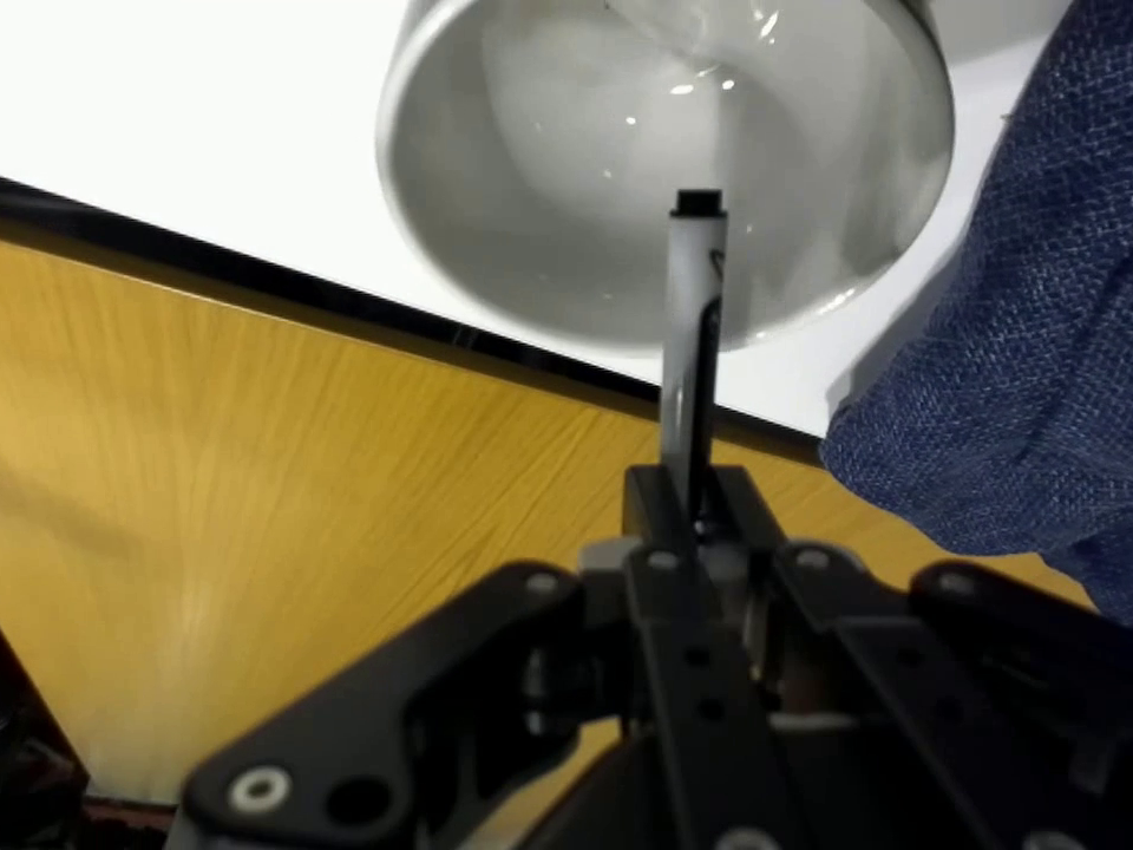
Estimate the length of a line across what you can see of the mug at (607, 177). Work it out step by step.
Physical size ~ 11.9 cm
Opposite edges: (381, 177), (944, 177)
Apparent size = 944 - 381 = 563 px
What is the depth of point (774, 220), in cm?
23.2
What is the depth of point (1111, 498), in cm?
36.0
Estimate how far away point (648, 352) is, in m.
0.239
